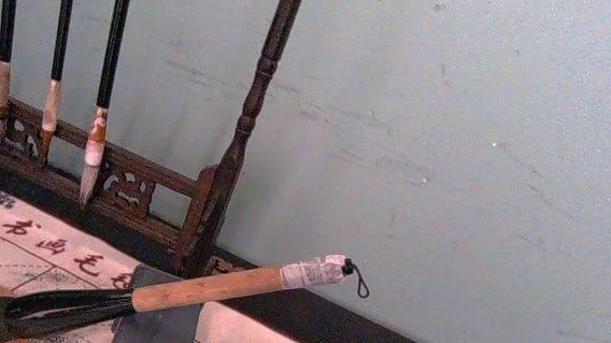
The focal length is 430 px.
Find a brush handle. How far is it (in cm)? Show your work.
Position in the image: (321, 270)
Edges: (133, 299), (344, 267)
Size in pixels = √((344 - 133)² + (299 - 267)²) = 213 px
Physical size ≈ 11.3 cm
Depth = focal length · physical size / size in pixels = 430 · 11.3 / 213 = 22.8 cm
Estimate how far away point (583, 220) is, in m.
0.362
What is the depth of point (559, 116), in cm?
33.9
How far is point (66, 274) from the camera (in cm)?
33.9
